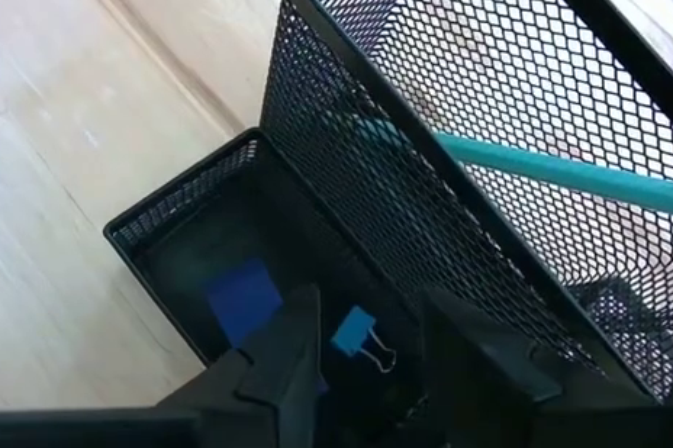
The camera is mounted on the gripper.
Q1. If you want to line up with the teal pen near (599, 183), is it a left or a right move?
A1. right

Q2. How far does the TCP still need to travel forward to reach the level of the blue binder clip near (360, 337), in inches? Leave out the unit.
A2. 1.8

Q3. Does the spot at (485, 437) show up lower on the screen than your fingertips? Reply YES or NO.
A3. YES.

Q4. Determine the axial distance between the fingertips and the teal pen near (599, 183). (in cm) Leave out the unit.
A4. 1.0

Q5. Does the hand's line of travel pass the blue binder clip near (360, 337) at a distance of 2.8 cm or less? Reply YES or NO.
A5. NO.

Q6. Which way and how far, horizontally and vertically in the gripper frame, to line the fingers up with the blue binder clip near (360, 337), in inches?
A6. 0.1 to the left, then 1.5 down

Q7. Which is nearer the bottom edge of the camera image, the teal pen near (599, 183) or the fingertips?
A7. The fingertips.

